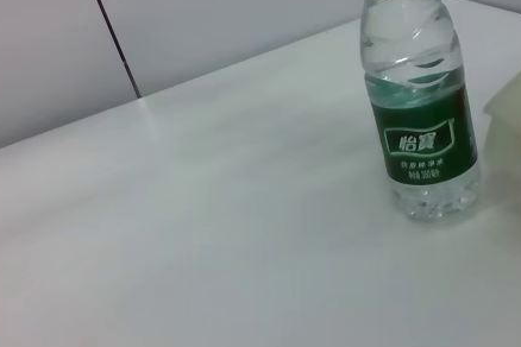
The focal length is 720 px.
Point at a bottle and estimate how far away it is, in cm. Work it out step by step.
Pixel: (412, 57)
Edge pixels: (365, 79), (462, 62)
Apparent size = √((462 - 365)² + (79 - 62)²) = 98 px
Physical size ≈ 5.8 cm
Distance from the camera = focal length × physical size / apparent size = 720 × 5.8 / 98 = 42.6 cm
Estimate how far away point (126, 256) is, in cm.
52.2
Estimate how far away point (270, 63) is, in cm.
84.5
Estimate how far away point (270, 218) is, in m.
0.521
